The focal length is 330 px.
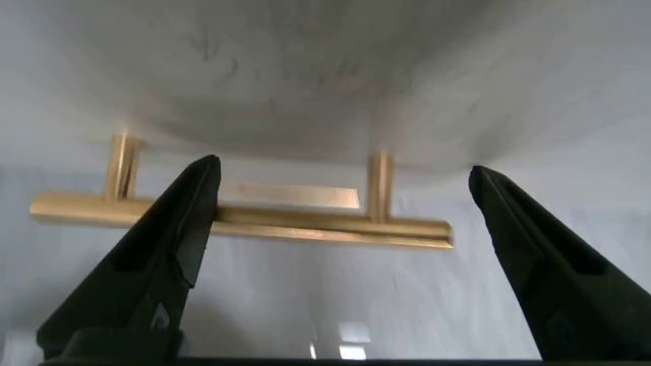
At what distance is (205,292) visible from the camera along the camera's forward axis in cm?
49.7

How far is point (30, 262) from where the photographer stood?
0.492m

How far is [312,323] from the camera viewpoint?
0.496 metres

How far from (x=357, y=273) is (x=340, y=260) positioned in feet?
0.107

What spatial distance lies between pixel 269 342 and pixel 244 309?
60 mm

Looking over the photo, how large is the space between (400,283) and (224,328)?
0.272 metres

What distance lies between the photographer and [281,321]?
497mm

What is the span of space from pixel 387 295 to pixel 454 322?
4.11 inches

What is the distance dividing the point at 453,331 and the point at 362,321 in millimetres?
132

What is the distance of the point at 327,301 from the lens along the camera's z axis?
1.637 ft

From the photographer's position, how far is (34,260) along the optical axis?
49.2cm

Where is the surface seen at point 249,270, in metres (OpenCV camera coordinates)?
(-0.114, 0.131, 0.502)

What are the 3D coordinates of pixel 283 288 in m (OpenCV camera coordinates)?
(-0.064, 0.157, 0.501)

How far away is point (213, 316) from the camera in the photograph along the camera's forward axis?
49.8 cm

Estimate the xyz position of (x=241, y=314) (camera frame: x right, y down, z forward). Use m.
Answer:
(-0.126, 0.195, 0.498)

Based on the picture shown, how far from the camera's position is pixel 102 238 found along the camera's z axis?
1.638ft

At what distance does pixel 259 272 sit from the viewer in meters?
0.502

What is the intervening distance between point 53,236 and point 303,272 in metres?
0.380
